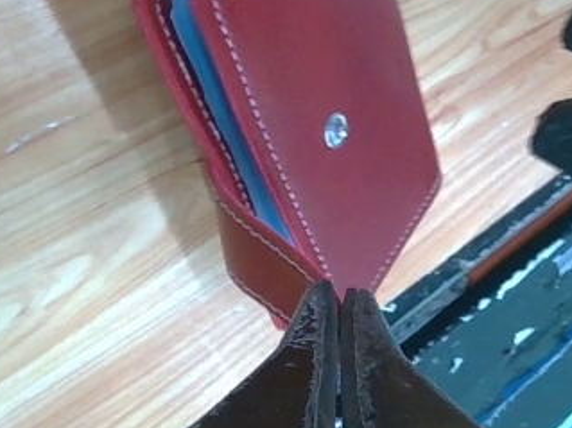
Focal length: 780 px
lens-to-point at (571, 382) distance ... 38 centimeters.
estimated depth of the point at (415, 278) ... 28 centimeters.
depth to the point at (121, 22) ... 18 centimeters.
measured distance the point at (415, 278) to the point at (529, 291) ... 8 centimeters.
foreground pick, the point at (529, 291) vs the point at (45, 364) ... The point at (45, 364).
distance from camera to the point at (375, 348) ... 11 centimeters.
